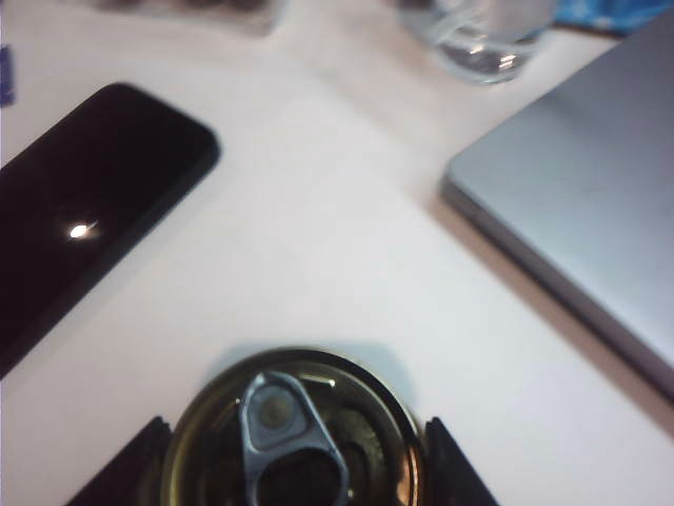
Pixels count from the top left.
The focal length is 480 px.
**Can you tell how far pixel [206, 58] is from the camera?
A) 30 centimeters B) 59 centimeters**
A)

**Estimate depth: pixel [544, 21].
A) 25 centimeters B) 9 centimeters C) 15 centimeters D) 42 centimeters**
A)

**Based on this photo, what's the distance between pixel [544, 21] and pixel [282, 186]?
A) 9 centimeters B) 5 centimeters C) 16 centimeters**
C)

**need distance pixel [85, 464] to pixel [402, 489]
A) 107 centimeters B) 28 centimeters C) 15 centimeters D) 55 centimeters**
C)

